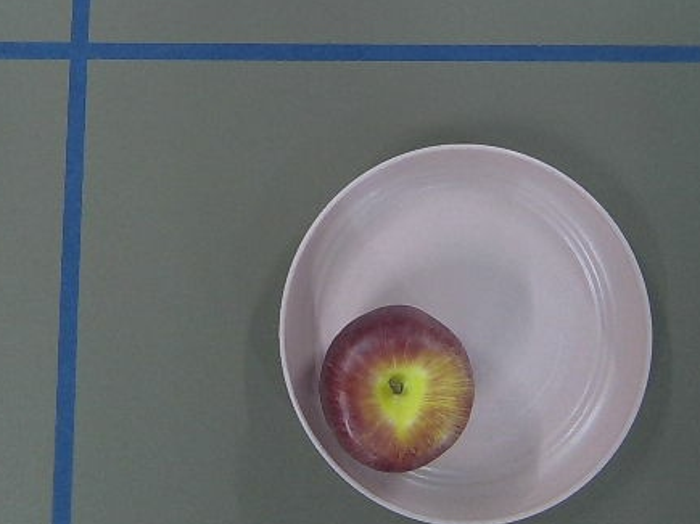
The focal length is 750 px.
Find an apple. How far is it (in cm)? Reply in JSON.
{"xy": [396, 375], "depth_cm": 35.3}
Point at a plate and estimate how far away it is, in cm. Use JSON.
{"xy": [475, 233], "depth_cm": 42.6}
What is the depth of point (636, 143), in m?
0.440
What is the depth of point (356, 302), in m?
0.420
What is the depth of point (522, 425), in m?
0.413
